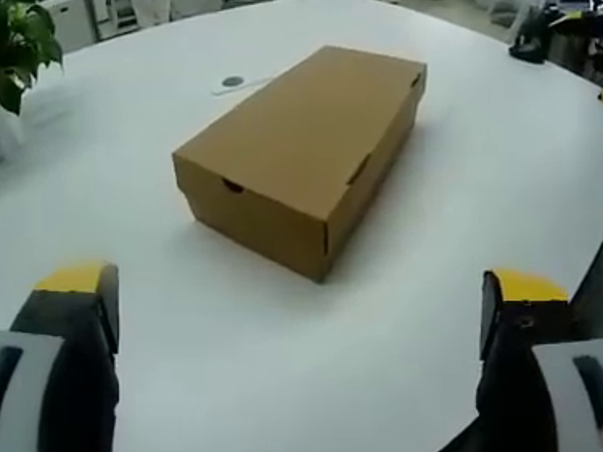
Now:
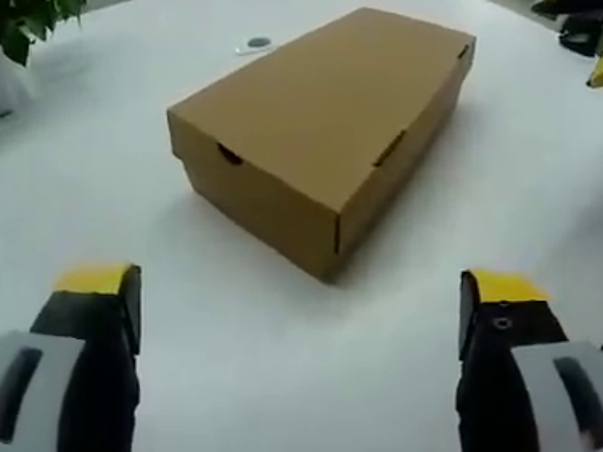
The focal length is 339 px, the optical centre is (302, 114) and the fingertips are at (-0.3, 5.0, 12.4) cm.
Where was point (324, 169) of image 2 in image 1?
[309, 187]
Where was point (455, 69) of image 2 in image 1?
[410, 96]
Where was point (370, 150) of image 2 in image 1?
[344, 171]
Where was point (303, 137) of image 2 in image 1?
[289, 167]
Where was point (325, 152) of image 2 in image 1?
[309, 176]
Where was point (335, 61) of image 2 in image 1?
[307, 102]
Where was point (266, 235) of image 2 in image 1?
[261, 248]
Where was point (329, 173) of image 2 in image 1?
[314, 190]
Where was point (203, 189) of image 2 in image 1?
[203, 216]
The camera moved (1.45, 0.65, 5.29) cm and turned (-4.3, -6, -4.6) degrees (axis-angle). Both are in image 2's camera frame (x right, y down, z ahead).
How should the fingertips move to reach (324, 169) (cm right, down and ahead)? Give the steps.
Same point in image 1: (309, 187)
Lens distortion: small
Corrected for the turn = (309, 187) rotated by (4.3, 6, 4.6) degrees = (340, 163)
Disparity in x = 340 - 324 = 16 px
Pixels from centre = 340 - 302 = 38 px
Depth = (focal length × move right - pixels from centre × move ahead) / disparity = (339 × 1.45 - 38 × 5.29) / 16 = (491.55 - 201.02) / 16 = 290.53 / 16 = 18.2 cm
Right of the camera = (x - centre x) × depth / focal length = (324 - 302) × 18.2 / 339 = 1.2 cm
Down from the camera = (y - centre y) × depth / focal length = (169 - 114) × 18.2 / 339 = 3.0 cm
From the fingertips = (right, down, depth) - fingertips = (1.2, 3.0, 18.2) - (-0.3, 5.0, 12.4) = (1.5, -2.0, 5.8) cm
Would the fingertips close on that exact spot? no
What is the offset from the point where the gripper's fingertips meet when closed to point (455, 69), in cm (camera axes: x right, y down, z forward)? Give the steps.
Same point in image 1: (410, 96)
Lens distortion: too large to triangulate
Estimated depth ≈ 29.7 cm
Right of the camera ≈ 14.6 cm
Down from the camera ≈ -4.2 cm
From the fingertips = (right, down, depth) - fingertips = (14.6, -4.2, 29.7) - (-0.3, 5.0, 12.4) = (14.9, -9.2, 17.3) cm
Would the fingertips close on that exact spot? no
